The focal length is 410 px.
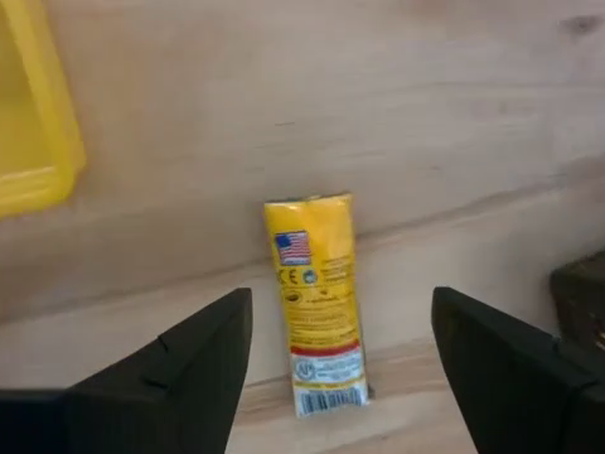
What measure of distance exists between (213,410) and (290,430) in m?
0.136

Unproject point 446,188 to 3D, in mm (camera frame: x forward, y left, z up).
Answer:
(188, -67, 18)

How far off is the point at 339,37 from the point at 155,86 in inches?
3.07

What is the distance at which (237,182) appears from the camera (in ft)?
0.567

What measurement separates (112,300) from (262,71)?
0.115m

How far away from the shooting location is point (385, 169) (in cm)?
18.2

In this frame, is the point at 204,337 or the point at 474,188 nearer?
the point at 204,337

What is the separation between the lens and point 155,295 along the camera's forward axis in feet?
0.573

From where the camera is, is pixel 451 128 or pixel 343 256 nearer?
pixel 343 256

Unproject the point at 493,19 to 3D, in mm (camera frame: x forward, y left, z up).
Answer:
(180, -85, 92)

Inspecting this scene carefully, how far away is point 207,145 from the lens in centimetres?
16.9

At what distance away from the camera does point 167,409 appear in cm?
5.5

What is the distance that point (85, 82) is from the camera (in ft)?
0.521

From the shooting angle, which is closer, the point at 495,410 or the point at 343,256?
the point at 495,410

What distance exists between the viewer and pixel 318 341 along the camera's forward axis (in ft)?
0.545

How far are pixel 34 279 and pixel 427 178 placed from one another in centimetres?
17.3

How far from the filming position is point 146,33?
15.9 cm
